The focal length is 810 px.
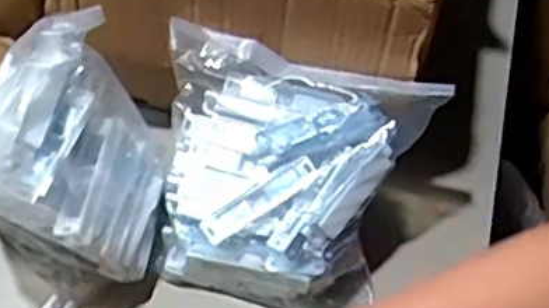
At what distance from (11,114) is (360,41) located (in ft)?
0.82

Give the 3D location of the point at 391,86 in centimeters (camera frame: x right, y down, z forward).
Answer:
(8.6, -5.0, 60.8)

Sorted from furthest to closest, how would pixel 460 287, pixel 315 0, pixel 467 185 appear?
1. pixel 467 185
2. pixel 315 0
3. pixel 460 287

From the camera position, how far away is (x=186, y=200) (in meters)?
0.62

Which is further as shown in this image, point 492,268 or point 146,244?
point 146,244

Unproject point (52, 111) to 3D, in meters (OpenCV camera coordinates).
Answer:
(-0.150, -0.029, 0.548)

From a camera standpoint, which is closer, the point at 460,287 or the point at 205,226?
the point at 460,287

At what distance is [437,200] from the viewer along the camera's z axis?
69.8 centimetres

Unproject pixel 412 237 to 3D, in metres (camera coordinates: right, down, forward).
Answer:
(0.115, 0.070, 0.682)

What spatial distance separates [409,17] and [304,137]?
0.368 feet

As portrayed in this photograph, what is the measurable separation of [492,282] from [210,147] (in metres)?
0.24

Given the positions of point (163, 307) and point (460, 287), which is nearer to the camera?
point (460, 287)

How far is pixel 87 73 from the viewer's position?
55.7cm

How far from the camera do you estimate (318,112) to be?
2.057ft

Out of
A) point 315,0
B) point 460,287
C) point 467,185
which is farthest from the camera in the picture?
point 467,185

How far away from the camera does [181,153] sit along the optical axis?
0.63 meters

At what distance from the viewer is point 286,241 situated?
58.8cm

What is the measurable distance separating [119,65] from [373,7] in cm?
21.3

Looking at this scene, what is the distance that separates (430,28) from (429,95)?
0.162 ft

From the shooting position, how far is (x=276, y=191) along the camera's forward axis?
604mm

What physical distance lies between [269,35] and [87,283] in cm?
23.4

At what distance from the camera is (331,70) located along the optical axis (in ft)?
2.03

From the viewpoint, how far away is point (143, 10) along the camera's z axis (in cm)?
61.3
